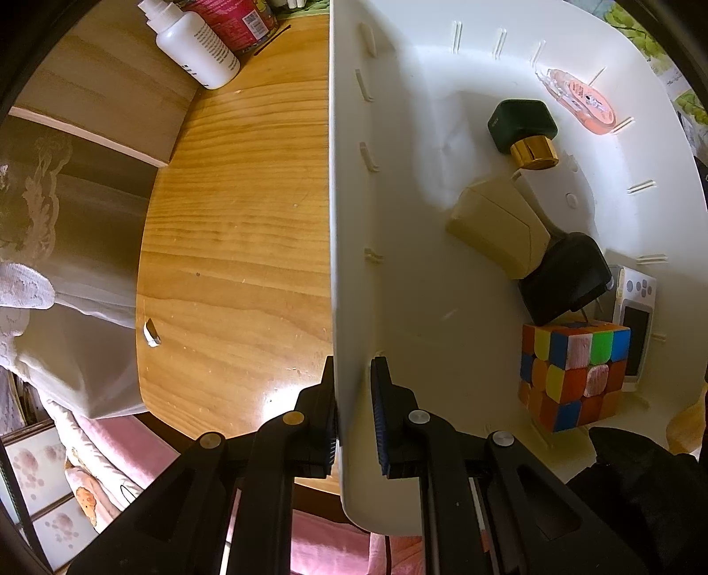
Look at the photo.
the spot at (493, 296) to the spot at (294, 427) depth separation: 9.2 cm
